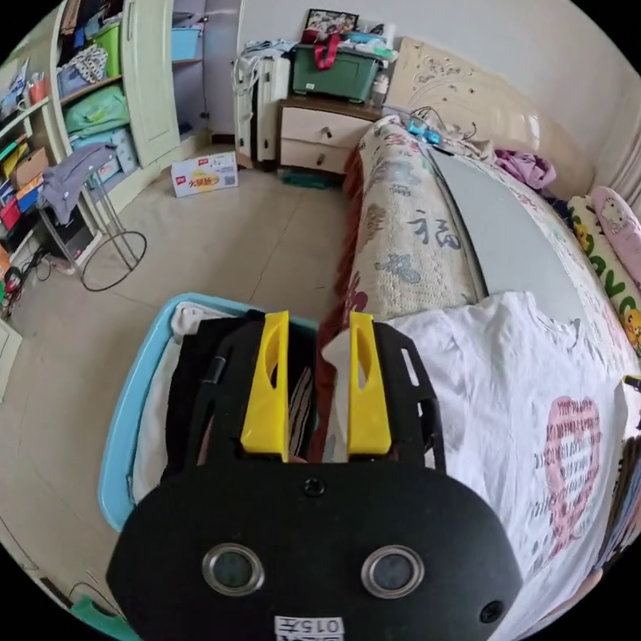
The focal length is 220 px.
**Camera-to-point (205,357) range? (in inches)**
approximately 16.4 inches

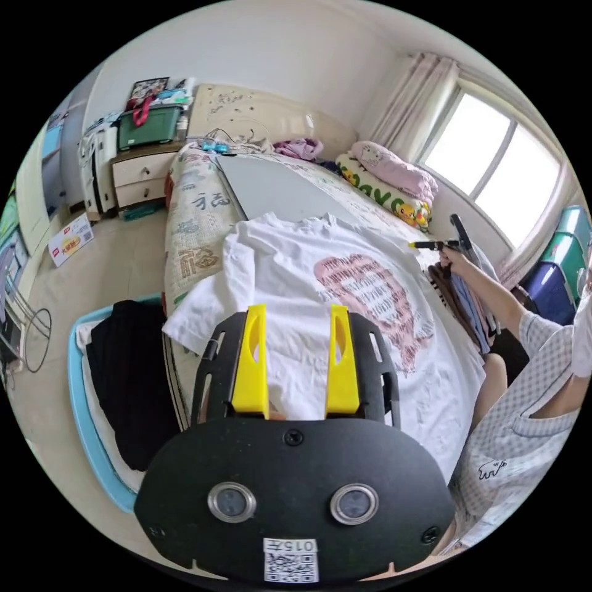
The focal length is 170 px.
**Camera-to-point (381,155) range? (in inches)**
approximately 45.0 inches

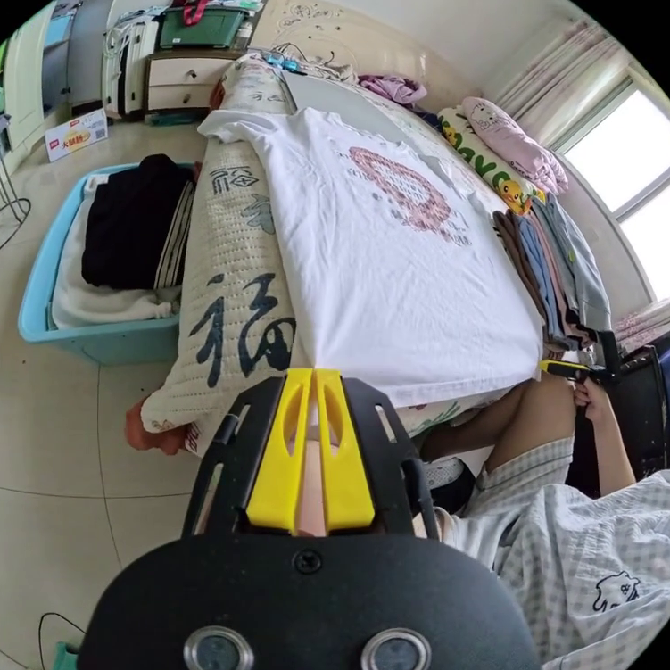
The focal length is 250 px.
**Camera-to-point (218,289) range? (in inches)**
approximately 8.9 inches

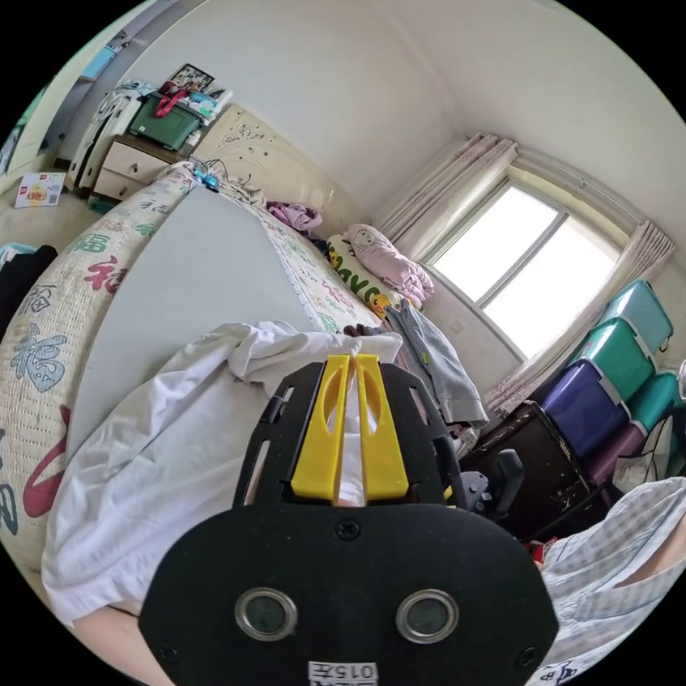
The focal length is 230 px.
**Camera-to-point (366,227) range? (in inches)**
approximately 75.1 inches

